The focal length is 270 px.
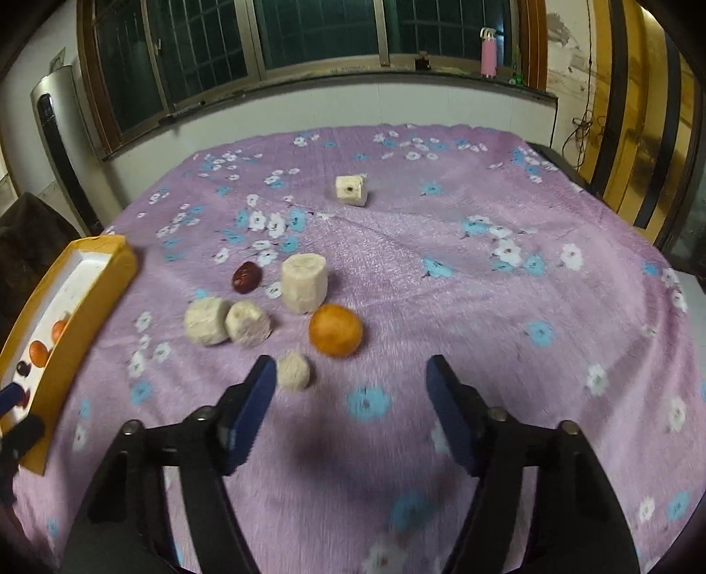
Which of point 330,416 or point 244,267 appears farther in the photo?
point 244,267

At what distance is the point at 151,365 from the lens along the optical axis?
16.5 cm

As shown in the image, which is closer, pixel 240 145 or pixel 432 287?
pixel 432 287

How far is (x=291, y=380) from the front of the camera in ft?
0.466

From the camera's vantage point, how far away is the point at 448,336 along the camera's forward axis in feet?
0.528

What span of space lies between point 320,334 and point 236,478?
0.318 feet

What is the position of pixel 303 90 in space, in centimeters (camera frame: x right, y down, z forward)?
(-19.6, -85.7, 91.5)

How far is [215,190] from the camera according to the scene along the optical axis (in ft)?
0.998

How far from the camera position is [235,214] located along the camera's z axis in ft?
0.932

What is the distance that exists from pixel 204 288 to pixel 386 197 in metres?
0.202

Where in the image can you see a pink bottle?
(488, 55)

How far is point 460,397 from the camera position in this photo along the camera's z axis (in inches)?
3.06

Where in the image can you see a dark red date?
(247,277)

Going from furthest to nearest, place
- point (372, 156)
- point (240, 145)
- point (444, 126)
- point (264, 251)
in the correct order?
1. point (240, 145)
2. point (444, 126)
3. point (372, 156)
4. point (264, 251)

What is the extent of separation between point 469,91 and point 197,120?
1.290m

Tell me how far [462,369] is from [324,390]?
81 mm

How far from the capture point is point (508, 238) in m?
0.201

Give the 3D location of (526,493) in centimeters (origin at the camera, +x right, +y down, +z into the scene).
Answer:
(9.1, 10.5, 8.8)

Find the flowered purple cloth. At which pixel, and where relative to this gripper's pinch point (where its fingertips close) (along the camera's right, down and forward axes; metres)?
(486,287), offset (0.098, -0.039, 0.051)

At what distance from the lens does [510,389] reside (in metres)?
0.131
